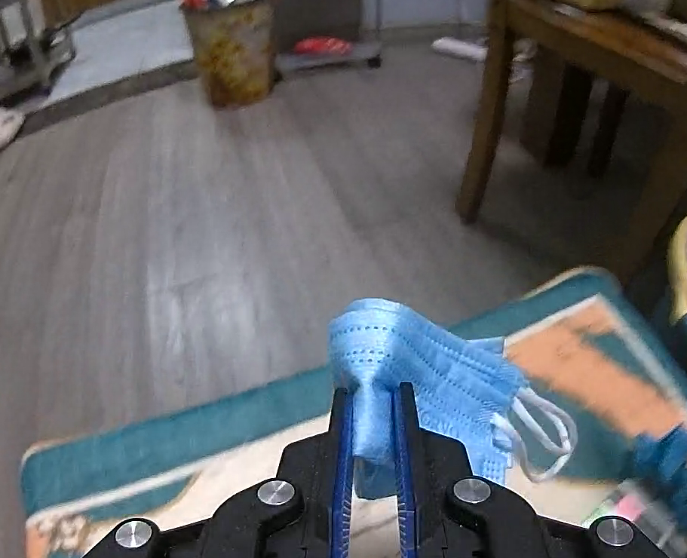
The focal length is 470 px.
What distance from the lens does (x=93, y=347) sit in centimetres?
64.3

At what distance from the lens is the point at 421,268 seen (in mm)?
718

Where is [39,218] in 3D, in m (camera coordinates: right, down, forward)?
(-0.701, -0.141, 0.896)

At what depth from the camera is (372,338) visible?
132mm

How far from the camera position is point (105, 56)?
1746 mm

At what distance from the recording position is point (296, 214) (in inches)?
32.60

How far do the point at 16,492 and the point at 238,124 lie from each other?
93.5 cm

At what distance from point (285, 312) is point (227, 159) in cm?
46.9

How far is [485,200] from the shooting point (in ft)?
2.728

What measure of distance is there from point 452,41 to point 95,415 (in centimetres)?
147.1

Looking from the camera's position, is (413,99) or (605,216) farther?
(413,99)

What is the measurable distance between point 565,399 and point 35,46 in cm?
196.5

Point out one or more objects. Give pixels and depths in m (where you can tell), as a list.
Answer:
- patterned rug (240, 446): 0.289 m
- wooden chair (624, 39): 0.378 m
- full yellow bin (231, 46): 1.021 m
- blue face mask (420, 372)

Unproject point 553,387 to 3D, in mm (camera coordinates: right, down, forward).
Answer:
(151, 79, 305)

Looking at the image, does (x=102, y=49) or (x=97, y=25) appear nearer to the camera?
(x=102, y=49)

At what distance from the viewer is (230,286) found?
0.715 m

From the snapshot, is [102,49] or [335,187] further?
[102,49]

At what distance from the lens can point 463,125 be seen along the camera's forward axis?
3.389 feet
